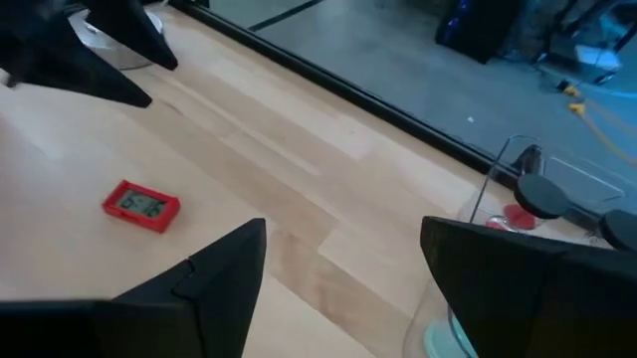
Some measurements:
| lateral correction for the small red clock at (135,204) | left |
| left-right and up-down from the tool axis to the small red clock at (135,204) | left by 19.0cm, down by 8.0cm |
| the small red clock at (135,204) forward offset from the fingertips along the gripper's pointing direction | 19.2cm |
